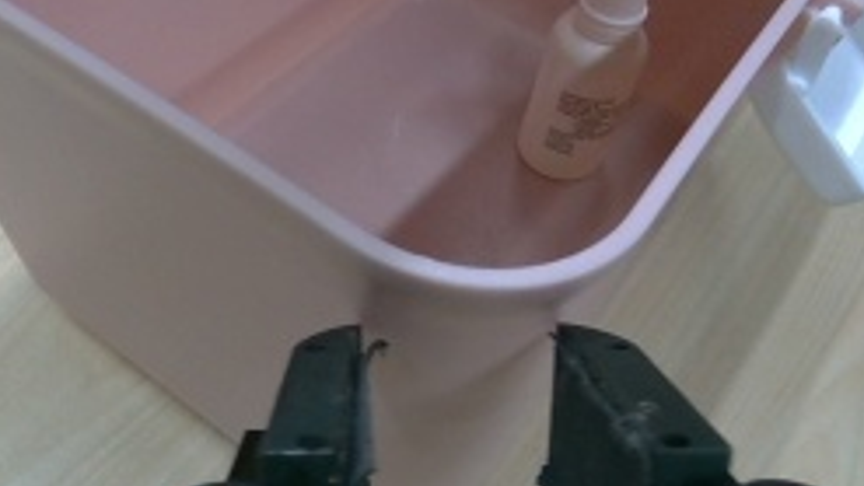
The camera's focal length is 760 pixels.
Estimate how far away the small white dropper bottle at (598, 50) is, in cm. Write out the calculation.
True size ≈ 2.9 cm
Edges: (553, 35), (643, 65)
Size in pixels = sqrt((643 - 553)^2 + (65 - 35)^2) = 95 px
Depth = focal length * true size / size in pixels = 760 * 2.9 / 95 = 23.2 cm
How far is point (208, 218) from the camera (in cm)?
9.5
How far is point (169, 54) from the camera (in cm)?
24.0
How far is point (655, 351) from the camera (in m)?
0.23
